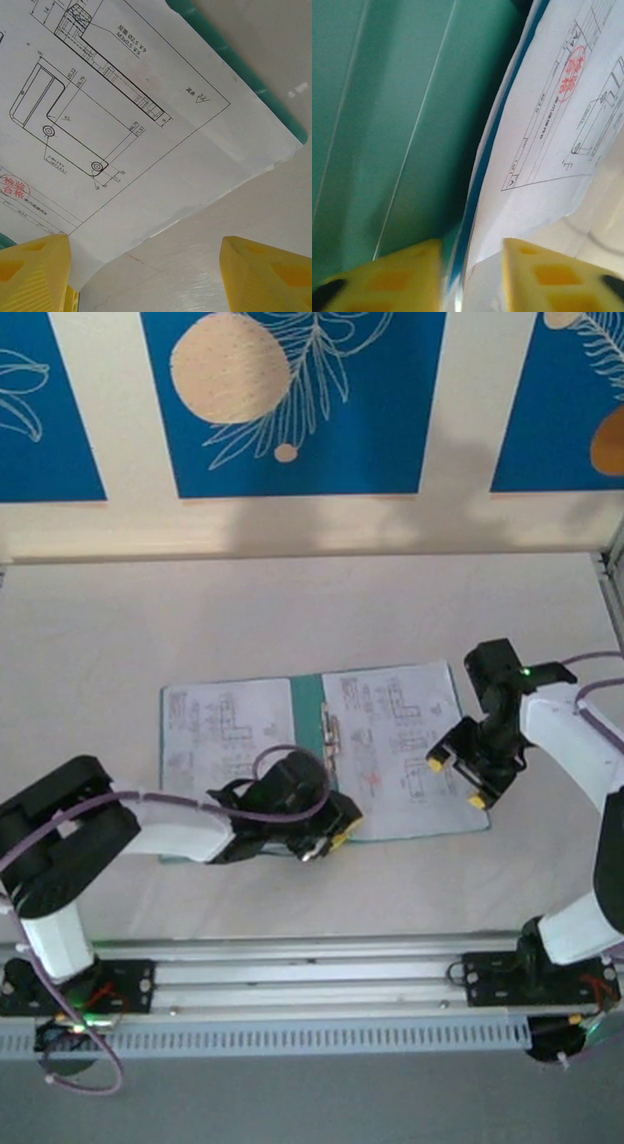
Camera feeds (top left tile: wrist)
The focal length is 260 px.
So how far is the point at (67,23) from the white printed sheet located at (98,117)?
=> roughly 4.8cm
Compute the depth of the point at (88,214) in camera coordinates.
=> roughly 18.8cm
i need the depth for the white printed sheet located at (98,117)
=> roughly 14.0cm
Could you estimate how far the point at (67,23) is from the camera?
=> roughly 11.6cm
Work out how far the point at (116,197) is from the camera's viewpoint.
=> roughly 17.3cm
